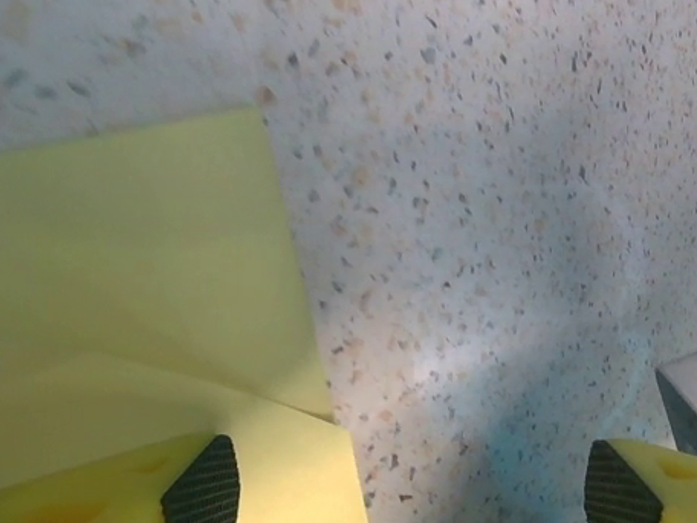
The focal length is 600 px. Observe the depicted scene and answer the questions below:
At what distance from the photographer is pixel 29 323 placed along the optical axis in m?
0.083

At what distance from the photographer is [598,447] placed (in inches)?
3.41

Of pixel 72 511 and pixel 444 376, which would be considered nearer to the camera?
pixel 72 511

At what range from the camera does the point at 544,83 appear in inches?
6.15

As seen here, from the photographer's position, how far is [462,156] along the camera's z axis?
137mm

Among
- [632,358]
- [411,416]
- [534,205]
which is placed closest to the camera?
[411,416]

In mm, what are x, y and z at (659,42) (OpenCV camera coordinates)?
(111, -78, 200)

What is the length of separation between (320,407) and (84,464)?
45mm

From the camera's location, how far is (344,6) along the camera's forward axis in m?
0.111

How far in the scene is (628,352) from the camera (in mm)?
205

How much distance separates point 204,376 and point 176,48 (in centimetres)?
5.2

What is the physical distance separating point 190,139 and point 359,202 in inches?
1.43

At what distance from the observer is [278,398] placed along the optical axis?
0.359 ft

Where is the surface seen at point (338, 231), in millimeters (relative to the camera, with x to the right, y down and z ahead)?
(-2, -6, 115)

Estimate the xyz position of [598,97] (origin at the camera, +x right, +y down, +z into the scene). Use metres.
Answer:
(0.077, -0.051, 0.175)

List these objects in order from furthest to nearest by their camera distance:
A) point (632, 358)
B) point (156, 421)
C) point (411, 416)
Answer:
point (632, 358) > point (411, 416) > point (156, 421)

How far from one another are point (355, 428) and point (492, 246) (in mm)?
57

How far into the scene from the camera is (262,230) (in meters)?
0.104

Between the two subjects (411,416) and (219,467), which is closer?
(219,467)

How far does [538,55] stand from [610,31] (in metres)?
0.043

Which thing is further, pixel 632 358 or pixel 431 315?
pixel 632 358

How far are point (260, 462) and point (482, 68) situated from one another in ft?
0.325

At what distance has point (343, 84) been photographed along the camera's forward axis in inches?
4.42
